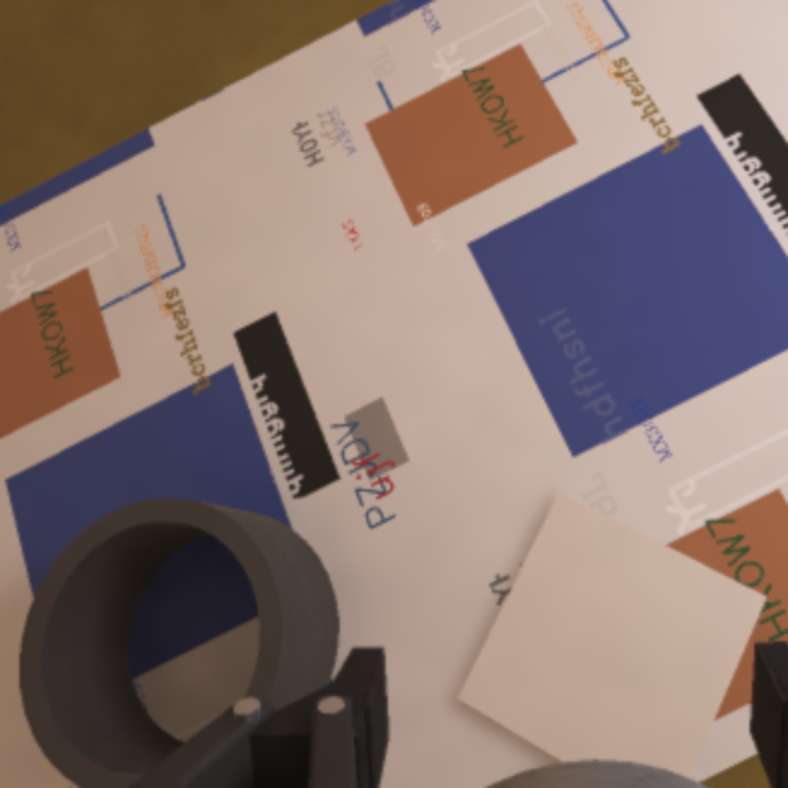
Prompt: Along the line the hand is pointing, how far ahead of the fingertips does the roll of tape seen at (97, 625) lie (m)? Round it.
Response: The forward distance from the fingertips along the tool axis to the roll of tape seen at (97, 625) is 0.12 m.

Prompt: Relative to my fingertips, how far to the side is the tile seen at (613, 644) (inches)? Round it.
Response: I need to move sideways to line up with the tile seen at (613, 644), and the move is 1 in to the right.

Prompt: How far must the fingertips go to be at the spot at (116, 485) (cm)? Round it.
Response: The gap between the jaw tips and the spot at (116, 485) is about 24 cm.

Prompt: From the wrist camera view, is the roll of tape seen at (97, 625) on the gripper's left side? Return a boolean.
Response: True

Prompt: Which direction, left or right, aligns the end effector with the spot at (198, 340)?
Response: To center on the spot at (198, 340), the arm must translate left.

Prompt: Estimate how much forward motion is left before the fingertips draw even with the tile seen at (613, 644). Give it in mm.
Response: In the pointing direction, the distance still to close between the jaws and the tile seen at (613, 644) is 102 mm.

